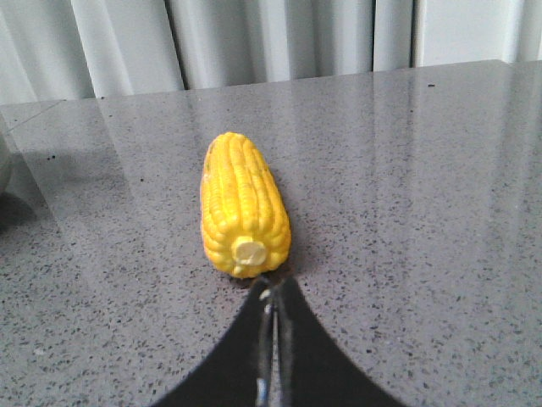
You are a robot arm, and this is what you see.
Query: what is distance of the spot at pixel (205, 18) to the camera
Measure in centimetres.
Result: 62.0 cm.
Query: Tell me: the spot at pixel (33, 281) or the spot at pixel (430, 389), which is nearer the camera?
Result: The spot at pixel (430, 389).
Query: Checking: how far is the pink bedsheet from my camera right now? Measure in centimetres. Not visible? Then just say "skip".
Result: skip
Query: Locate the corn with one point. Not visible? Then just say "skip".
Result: (240, 204)
